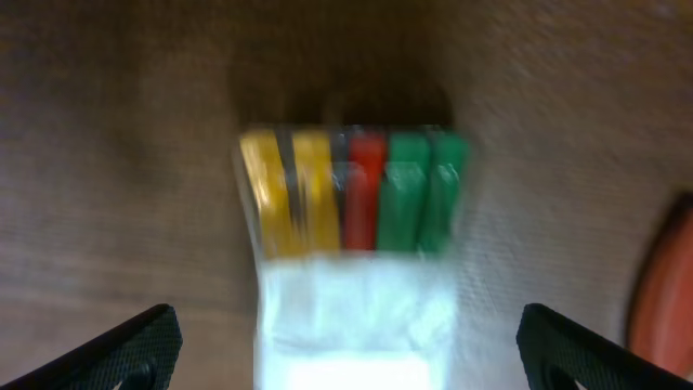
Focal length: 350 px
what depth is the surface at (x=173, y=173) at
12.2 centimetres.
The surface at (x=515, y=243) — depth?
13.1 centimetres.
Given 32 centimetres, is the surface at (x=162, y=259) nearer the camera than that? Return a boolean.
True
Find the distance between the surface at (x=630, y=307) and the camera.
14.1 centimetres.
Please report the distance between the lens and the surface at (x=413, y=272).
9.6 centimetres.
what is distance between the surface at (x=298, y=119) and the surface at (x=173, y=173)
4.8 centimetres.
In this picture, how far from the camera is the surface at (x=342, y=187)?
10.3 centimetres.
